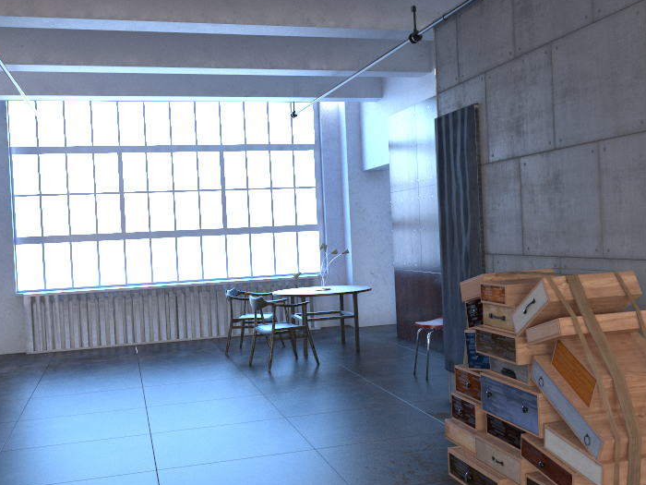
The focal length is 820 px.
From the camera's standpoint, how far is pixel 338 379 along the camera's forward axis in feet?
28.3

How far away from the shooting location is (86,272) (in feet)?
41.4

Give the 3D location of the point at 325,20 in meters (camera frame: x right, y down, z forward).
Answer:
(0.02, -2.07, 7.66)

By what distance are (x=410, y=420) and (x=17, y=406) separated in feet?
13.2

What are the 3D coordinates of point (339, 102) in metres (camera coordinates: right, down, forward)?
(0.27, -2.29, 13.36)

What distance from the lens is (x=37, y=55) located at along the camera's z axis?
8.96 m

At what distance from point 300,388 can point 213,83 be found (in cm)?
494

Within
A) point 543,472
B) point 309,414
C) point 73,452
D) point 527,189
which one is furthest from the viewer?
point 309,414

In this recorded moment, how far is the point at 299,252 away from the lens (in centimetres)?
1340

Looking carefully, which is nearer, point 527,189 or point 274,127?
point 527,189

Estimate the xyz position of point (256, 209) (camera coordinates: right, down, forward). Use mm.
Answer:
(-1062, -532, 13228)

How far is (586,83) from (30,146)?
31.6 ft

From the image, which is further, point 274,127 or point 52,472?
point 274,127

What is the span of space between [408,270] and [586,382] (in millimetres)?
7394

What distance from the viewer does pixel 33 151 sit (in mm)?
12441

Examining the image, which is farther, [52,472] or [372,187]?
[372,187]

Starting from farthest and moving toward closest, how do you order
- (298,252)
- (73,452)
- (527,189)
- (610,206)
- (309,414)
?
(298,252)
(309,414)
(73,452)
(527,189)
(610,206)

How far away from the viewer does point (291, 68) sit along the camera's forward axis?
9610 millimetres

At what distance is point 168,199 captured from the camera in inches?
508

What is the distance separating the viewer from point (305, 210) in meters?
13.4

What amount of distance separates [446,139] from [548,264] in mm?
1891

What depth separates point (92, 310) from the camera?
12.3 metres

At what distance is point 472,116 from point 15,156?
8.28m
